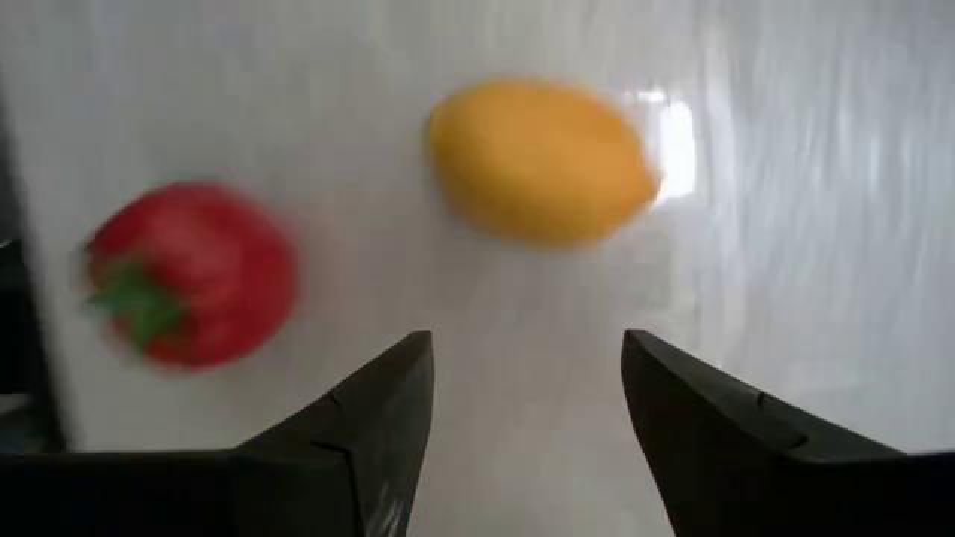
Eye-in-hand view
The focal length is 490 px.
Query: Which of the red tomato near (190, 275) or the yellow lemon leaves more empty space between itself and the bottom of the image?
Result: the yellow lemon
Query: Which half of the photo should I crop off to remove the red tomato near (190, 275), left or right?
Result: left
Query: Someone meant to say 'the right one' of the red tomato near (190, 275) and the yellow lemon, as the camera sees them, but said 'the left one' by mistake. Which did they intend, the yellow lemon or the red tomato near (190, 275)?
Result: the yellow lemon
